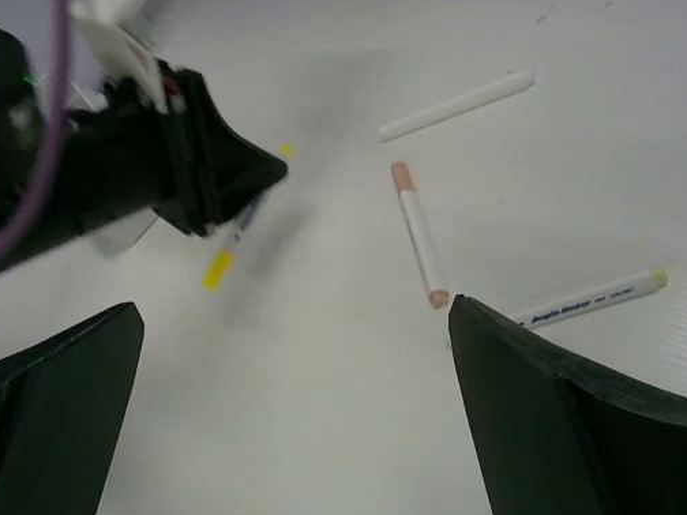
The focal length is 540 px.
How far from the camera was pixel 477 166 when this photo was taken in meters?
0.381

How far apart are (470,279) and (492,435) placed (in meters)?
0.239

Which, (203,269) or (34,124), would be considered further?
(203,269)

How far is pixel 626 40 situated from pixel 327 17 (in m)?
0.298

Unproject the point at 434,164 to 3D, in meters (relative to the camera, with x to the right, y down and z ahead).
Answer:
(0.067, -0.069, 0.402)

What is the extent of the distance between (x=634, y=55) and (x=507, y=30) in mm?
99

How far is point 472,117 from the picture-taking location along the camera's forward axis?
40.1 centimetres

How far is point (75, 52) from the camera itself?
0.758 m

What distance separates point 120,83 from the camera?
0.891 ft

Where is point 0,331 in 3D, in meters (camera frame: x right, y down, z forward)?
(-0.435, 0.095, 0.658)

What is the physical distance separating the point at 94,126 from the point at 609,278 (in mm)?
289

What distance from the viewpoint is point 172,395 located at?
1.475 feet

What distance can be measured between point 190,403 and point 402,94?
309 millimetres

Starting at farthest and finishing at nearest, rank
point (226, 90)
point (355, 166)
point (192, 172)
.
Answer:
point (226, 90), point (355, 166), point (192, 172)

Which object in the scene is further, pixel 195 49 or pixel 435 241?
pixel 195 49

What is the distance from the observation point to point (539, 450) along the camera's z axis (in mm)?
94

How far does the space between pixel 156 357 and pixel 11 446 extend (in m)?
0.418

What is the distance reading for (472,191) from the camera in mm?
376

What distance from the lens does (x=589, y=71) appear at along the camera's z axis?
36.5 centimetres

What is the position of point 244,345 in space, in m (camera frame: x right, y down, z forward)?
(-0.079, 0.070, 0.430)

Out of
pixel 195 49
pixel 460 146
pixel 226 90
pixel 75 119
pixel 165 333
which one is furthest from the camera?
pixel 195 49

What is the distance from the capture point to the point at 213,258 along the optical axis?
19.44 inches

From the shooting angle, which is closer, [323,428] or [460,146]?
[323,428]
